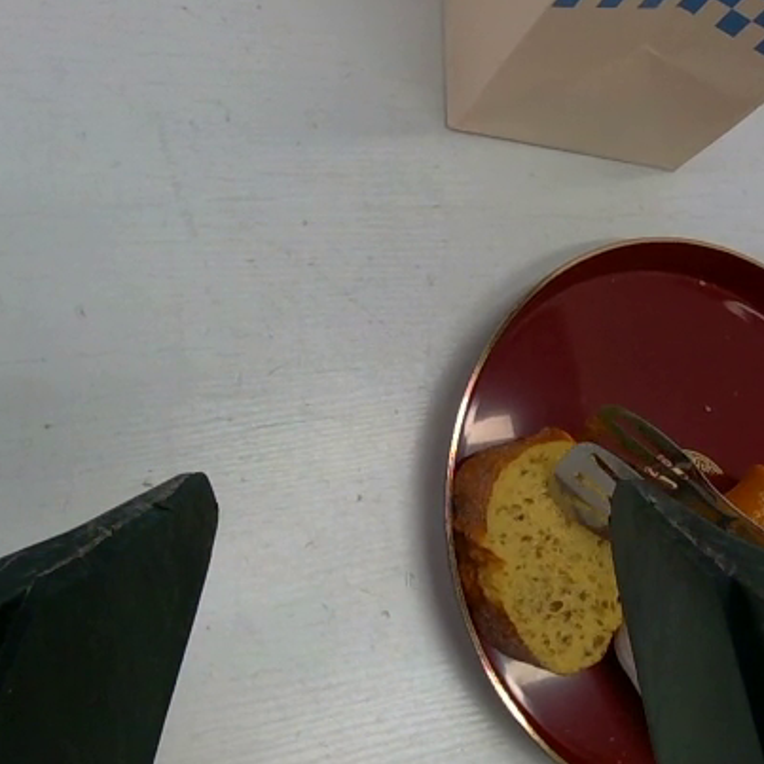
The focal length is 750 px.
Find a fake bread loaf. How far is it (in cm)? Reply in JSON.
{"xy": [539, 584], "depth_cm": 34.8}
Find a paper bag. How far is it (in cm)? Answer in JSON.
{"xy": [624, 54], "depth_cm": 35.5}
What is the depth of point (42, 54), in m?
0.338
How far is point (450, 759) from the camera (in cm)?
34.6
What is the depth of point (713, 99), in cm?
38.7
